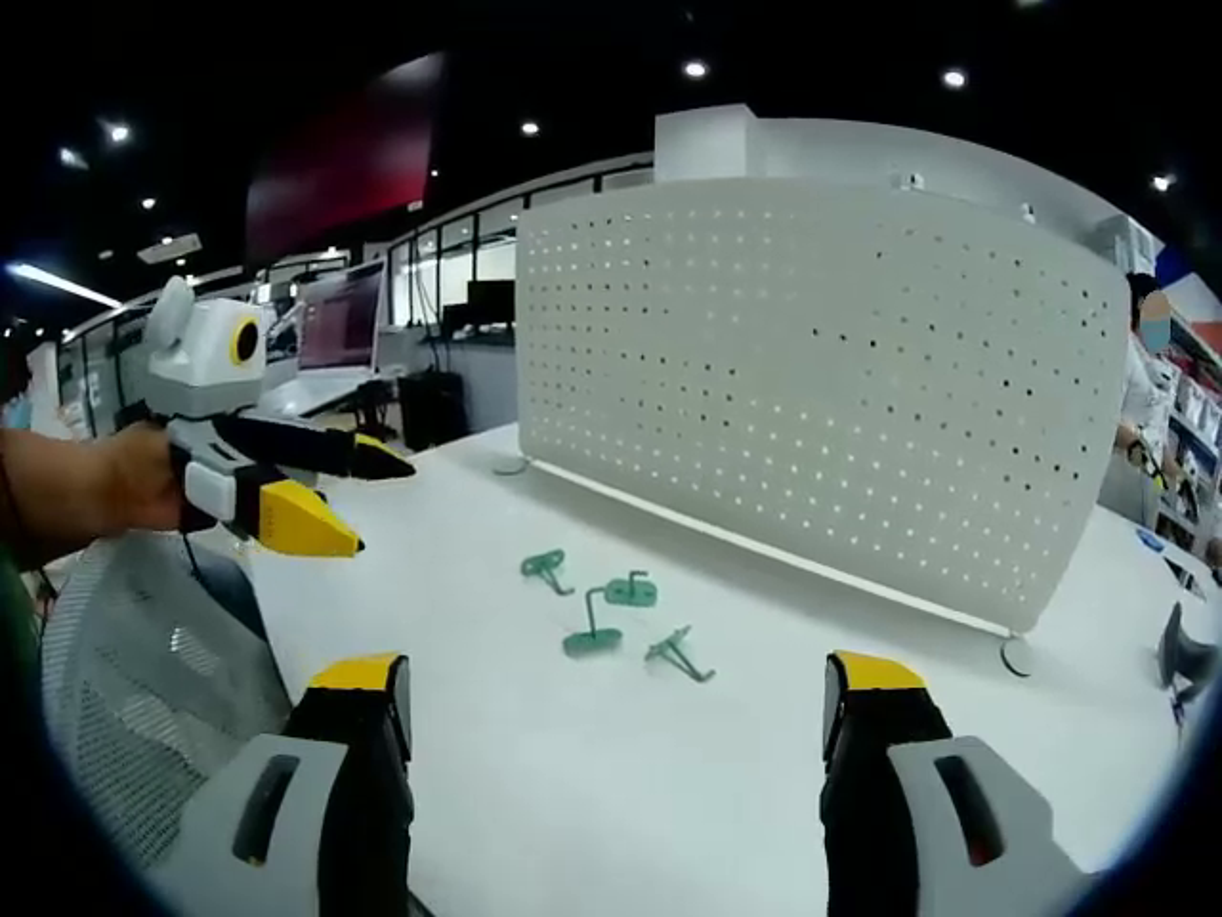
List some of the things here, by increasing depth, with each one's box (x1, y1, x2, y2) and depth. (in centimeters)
1. white pegboard: [517, 180, 1128, 632], 26.2 cm
2. green hook: [645, 625, 716, 684], 28.1 cm
3. green hook: [561, 586, 622, 659], 28.6 cm
4. green hook: [605, 571, 657, 608], 33.5 cm
5. green hook: [519, 548, 575, 596], 36.2 cm
6. computer monitor: [298, 264, 384, 371], 67.8 cm
7. computer monitor: [468, 279, 516, 327], 263.0 cm

